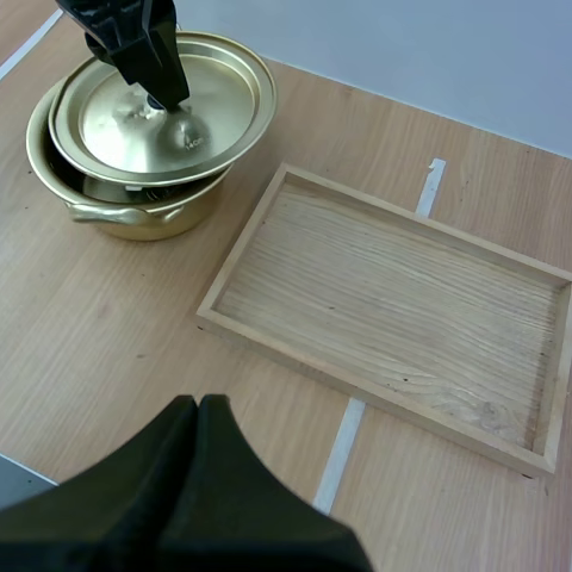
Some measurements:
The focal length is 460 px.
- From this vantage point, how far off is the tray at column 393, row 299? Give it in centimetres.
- Close to 36.4 centimetres.
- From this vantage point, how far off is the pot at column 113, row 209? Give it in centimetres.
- Close to 30.8 centimetres.
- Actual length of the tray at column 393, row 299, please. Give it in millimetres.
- Somewhere around 260 millimetres.
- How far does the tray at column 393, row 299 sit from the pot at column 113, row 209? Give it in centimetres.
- That's roughly 22.0 centimetres.
